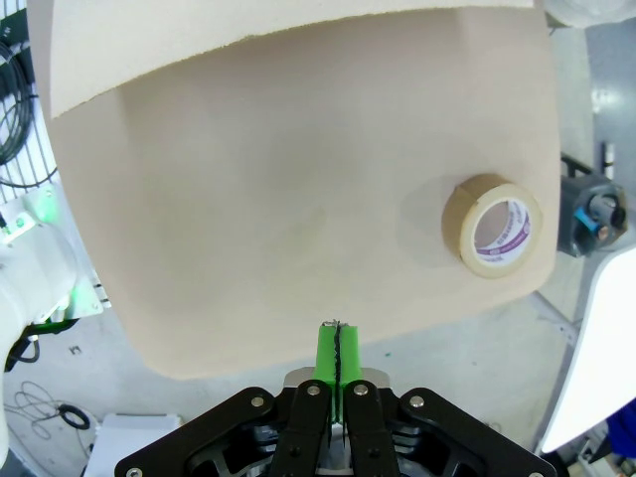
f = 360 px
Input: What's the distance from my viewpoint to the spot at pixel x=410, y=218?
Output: 40.0 centimetres
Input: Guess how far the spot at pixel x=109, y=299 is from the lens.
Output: 39.6 centimetres
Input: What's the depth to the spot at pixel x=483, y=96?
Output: 35.0 centimetres
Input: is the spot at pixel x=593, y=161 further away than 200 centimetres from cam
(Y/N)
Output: N
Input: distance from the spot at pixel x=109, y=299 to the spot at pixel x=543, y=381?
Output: 251.7 centimetres
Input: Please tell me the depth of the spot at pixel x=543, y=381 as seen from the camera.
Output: 198.1 centimetres
